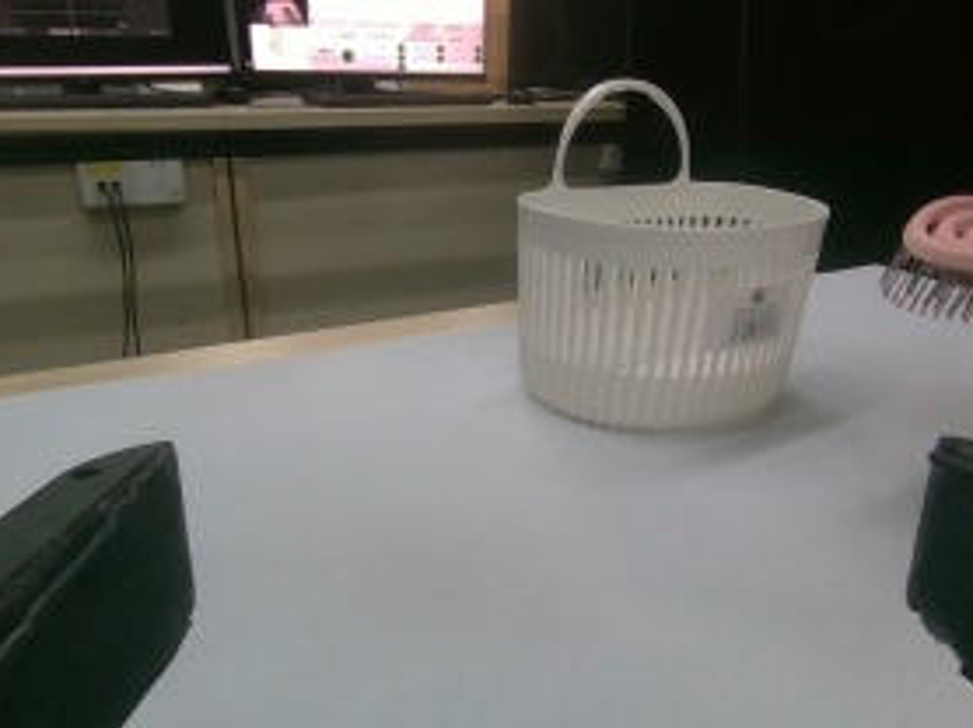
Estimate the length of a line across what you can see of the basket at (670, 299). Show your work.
True size ≈ 14.5 cm
Opposite edges: (519, 227), (808, 300)
Size in pixels = √((808 - 519)² + (300 - 227)²) = 298 px
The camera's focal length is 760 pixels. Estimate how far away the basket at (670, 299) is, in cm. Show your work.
Distance = focal length × true size / size in pixels = 760 × 14.5 / 298 = 37.0 cm
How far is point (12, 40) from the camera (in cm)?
146.9
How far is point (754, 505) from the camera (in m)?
0.32
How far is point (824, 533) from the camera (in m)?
0.30
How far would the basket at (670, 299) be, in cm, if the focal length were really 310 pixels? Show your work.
Distance = focal length × true size / size in pixels = 310 × 14.5 / 298 = 15.1 cm
